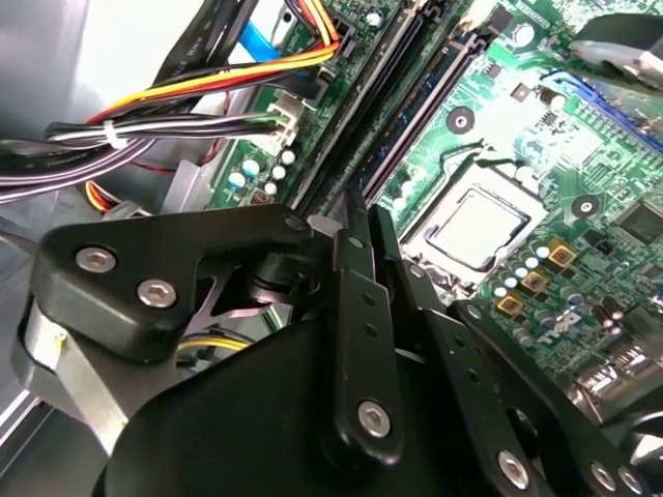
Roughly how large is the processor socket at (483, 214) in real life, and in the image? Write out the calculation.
True size ≈ 5.4 cm
Edge pixels: (440, 267), (511, 180)
Apparent size = √((511 − 440)² + (267 − 180)²) = 112 px
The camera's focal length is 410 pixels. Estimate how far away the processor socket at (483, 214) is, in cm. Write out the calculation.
Distance from the camera = focal length × true size ÷ apparent size = 410 × 5.4 ÷ 112 = 19.8 cm
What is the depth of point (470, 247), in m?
0.203
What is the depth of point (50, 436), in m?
0.201
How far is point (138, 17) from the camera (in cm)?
18.2
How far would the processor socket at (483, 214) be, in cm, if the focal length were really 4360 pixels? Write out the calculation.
Distance from the camera = focal length × true size ÷ apparent size = 4360 × 5.4 ÷ 112 = 210.2 cm
